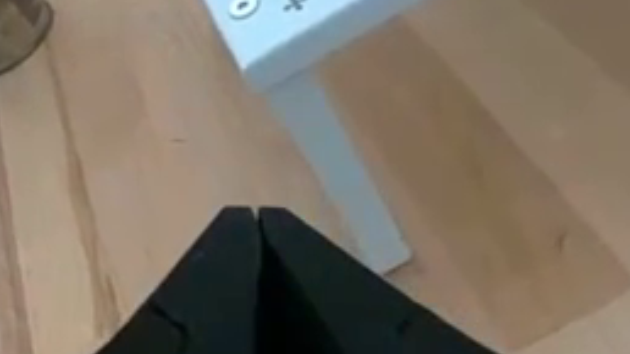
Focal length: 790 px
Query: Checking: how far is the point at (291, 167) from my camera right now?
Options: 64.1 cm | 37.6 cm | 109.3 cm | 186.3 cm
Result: 37.6 cm
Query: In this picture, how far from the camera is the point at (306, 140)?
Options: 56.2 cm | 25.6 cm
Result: 25.6 cm
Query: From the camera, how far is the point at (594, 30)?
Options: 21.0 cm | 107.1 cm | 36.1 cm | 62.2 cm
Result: 36.1 cm
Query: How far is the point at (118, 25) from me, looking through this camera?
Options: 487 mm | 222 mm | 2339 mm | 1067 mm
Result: 487 mm
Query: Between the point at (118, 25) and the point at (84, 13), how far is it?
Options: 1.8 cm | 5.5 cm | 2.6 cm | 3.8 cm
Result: 3.8 cm
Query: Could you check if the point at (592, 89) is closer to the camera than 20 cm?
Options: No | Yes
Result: No
